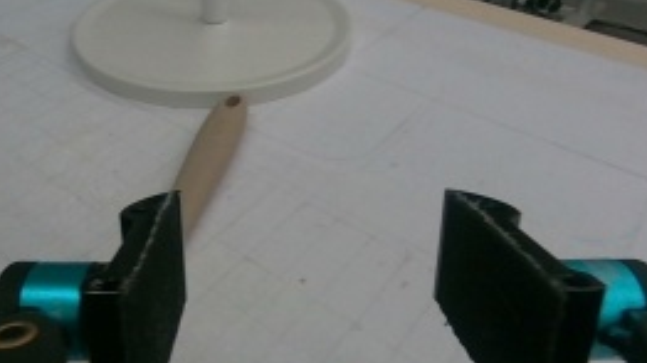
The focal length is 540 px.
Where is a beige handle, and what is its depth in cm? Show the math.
Pixel: (218, 137)
Edges: (187, 154), (223, 172)
Size in the image = sqrt((223 - 187)**2 + (172 - 154)**2) = 40 px
Real size ~ 2.1 cm
Distance = focal length * real size / size in the image = 540 * 2.1 / 40 = 28.4 cm
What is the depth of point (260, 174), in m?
0.29
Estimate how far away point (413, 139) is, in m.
0.31
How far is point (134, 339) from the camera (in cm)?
7.5
